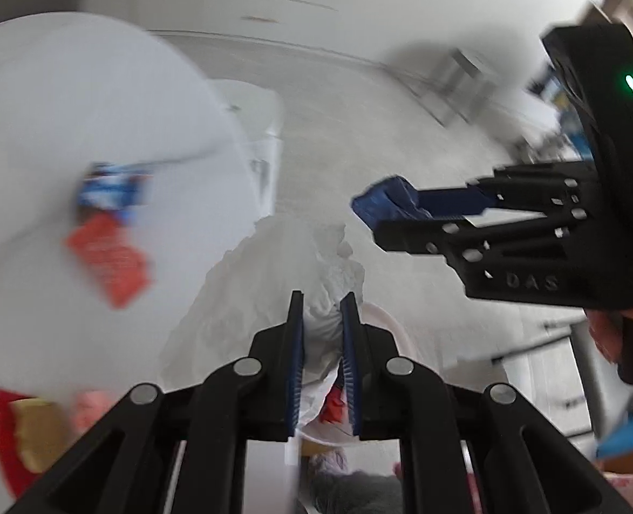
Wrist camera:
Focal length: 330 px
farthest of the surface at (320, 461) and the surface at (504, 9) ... the surface at (504, 9)
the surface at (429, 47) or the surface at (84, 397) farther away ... the surface at (429, 47)
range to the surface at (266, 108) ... 0.84 meters
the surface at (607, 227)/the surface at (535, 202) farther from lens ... the surface at (535, 202)
